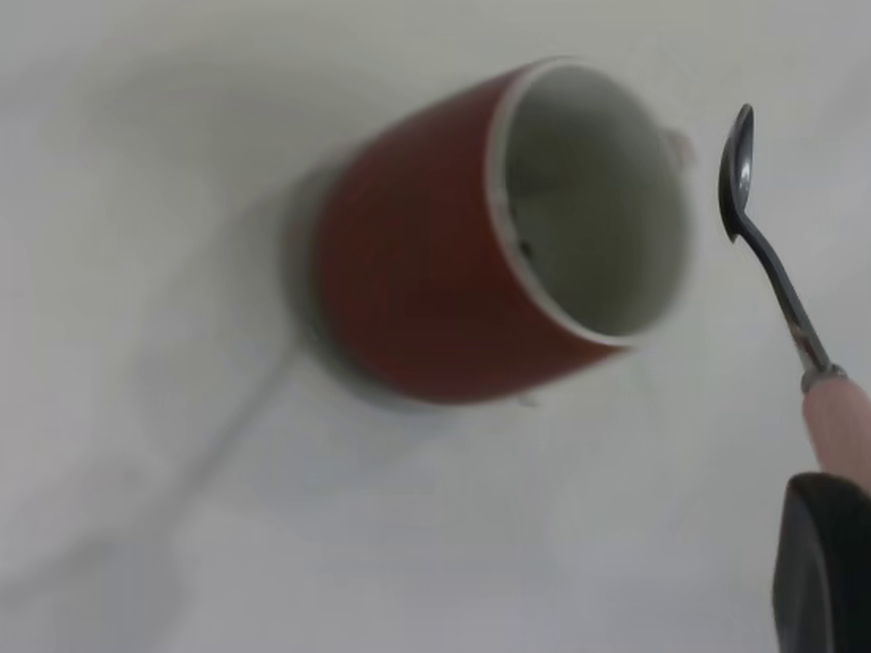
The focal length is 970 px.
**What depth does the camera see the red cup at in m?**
0.231 metres.

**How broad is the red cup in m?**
0.114 metres.

